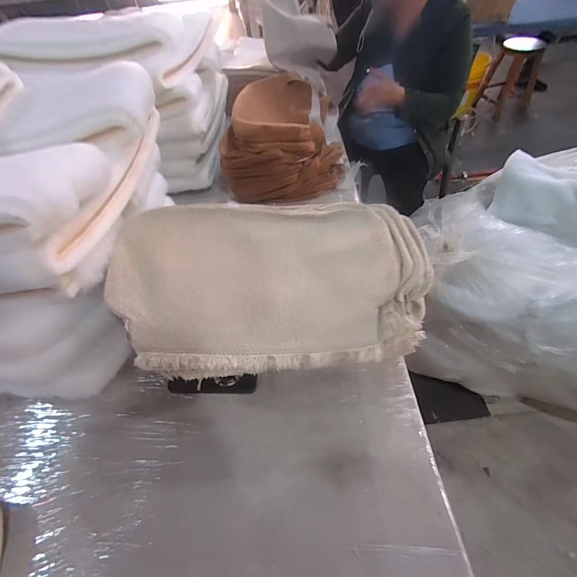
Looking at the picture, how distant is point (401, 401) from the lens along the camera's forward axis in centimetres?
56.9

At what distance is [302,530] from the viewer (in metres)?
0.451

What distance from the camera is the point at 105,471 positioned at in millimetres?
585

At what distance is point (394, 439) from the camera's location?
527mm

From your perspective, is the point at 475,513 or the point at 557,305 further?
the point at 475,513

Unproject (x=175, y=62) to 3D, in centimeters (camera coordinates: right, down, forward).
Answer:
(-28.7, -57.2, 81.7)

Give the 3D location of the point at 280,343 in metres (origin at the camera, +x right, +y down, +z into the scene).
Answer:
(-0.012, 0.080, 0.472)

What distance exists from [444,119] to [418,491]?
142.0 cm

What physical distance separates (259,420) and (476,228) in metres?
0.877

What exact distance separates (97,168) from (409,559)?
683 mm

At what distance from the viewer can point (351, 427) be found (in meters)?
0.526

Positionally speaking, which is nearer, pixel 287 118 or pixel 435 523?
pixel 435 523

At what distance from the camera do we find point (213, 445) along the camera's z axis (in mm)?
510

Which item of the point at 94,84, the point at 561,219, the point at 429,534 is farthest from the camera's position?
the point at 561,219

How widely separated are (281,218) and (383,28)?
3.684 feet

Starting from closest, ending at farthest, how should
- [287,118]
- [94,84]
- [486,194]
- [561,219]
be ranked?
1. [94,84]
2. [287,118]
3. [561,219]
4. [486,194]

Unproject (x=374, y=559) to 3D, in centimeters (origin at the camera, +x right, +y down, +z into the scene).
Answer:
(11.4, 36.1, 42.9)

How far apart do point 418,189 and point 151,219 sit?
1.171m

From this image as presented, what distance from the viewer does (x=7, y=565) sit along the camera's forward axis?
0.467 metres

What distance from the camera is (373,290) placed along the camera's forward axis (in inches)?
18.99

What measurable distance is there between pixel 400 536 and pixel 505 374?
0.801 meters

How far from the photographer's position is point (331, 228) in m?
0.571

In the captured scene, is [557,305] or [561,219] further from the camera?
[561,219]
